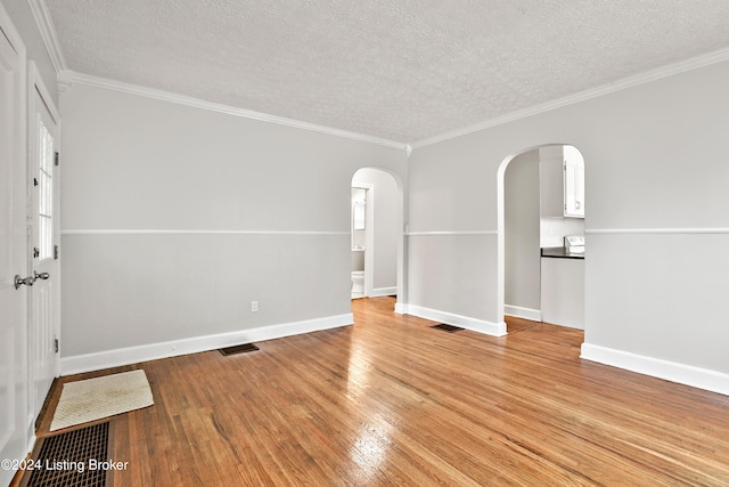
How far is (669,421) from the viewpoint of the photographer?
2.31 m

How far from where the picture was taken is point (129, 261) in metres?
3.32

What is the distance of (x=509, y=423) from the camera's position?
89.4 inches

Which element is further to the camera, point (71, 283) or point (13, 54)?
point (71, 283)

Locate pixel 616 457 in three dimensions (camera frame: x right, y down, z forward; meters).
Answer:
(1.34, 1.14, 1.92)

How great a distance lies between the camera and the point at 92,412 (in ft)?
7.79

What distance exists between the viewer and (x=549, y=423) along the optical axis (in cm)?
227

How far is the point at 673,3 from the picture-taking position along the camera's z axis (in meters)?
2.14

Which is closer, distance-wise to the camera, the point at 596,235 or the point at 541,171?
the point at 596,235

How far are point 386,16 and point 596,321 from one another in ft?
10.5

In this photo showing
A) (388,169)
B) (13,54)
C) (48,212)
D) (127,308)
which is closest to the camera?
(13,54)

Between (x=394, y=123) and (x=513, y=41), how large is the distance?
6.51 ft

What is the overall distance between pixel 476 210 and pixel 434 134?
4.00 feet

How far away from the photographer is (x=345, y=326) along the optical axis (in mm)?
4707

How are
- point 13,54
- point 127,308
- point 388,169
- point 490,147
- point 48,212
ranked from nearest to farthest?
point 13,54 → point 48,212 → point 127,308 → point 490,147 → point 388,169

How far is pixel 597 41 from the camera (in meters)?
2.56

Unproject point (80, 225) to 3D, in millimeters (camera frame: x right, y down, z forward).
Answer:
(-2445, -157, 3104)

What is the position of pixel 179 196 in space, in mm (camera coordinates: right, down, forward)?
(-1834, -463, 3574)

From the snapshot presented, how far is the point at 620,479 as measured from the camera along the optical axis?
1749 millimetres

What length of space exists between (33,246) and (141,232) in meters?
1.28

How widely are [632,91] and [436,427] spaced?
3261 millimetres

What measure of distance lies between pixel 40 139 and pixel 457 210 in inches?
162

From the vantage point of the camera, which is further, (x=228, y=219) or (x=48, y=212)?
(x=228, y=219)
